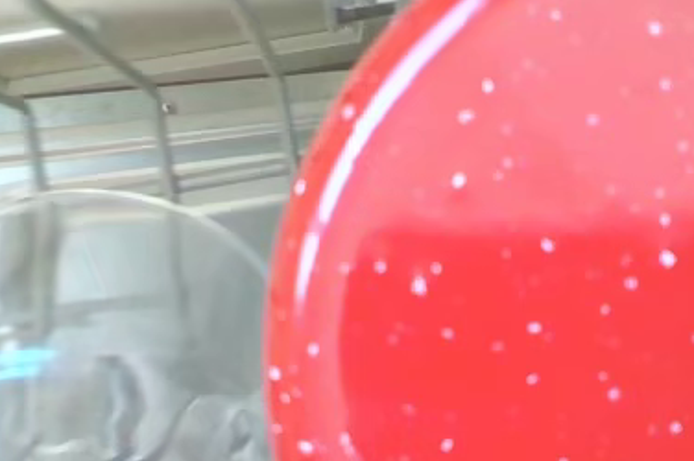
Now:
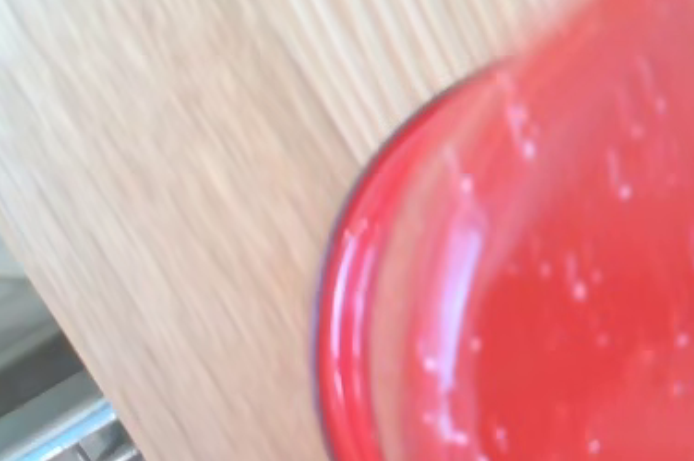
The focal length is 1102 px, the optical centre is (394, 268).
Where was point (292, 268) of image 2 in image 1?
out of view
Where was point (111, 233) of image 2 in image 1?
out of view
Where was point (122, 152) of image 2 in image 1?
out of view
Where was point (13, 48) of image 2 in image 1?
out of view
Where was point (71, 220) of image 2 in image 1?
out of view
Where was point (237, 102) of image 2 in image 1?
out of view
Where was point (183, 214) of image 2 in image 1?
out of view
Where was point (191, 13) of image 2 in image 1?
out of view
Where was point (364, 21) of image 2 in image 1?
out of view
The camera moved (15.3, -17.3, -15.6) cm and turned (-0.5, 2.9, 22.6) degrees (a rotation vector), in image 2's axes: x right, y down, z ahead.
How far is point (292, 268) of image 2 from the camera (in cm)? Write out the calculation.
Match in image 1: out of view, so can't triangulate
Estimated depth ~ 16.7 cm
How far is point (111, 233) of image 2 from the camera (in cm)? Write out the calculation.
Match in image 1: out of view, so can't triangulate
Estimated depth ~ 16.4 cm
